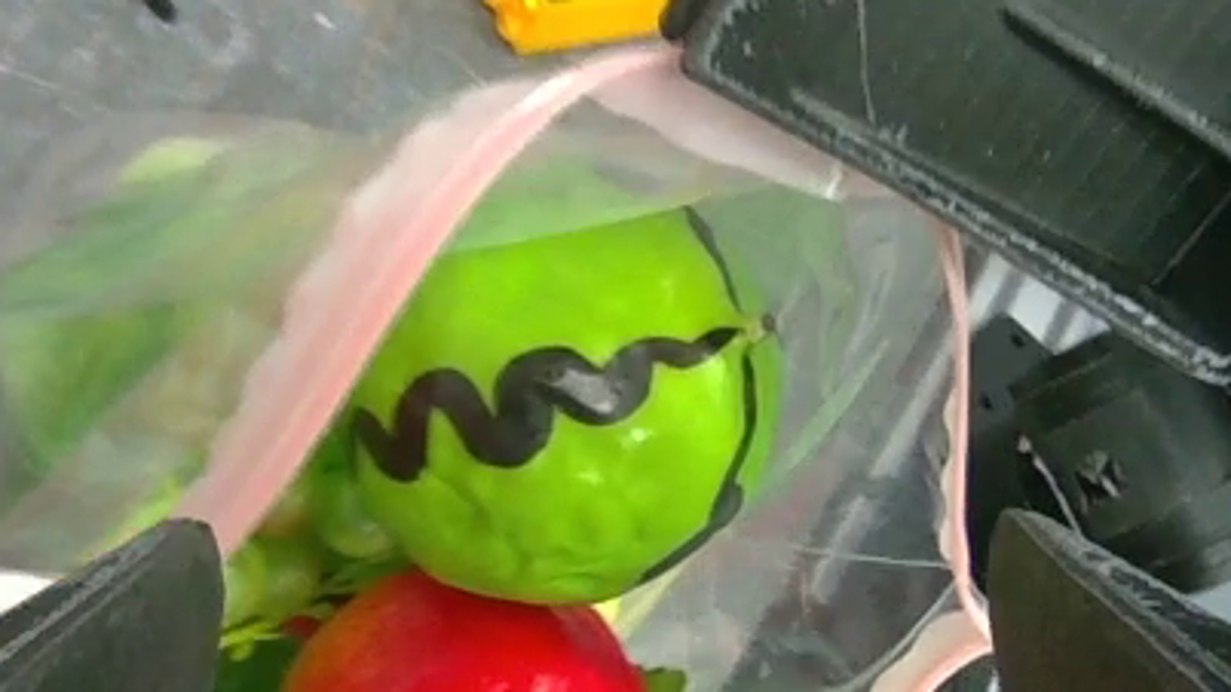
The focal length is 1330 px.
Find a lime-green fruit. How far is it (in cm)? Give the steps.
Position in the image: (564, 396)
Opposite edges: (355, 459), (776, 379)
Size in pixels = sqrt((776 - 355)^2 + (459 - 379)^2) = 429 px
True size ≈ 7.1 cm
Distance from the camera = focal length * true size / size in pixels = 1330 * 7.1 / 429 = 22.0 cm
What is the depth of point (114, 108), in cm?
44.5
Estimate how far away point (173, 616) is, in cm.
13.3
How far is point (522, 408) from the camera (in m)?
0.207
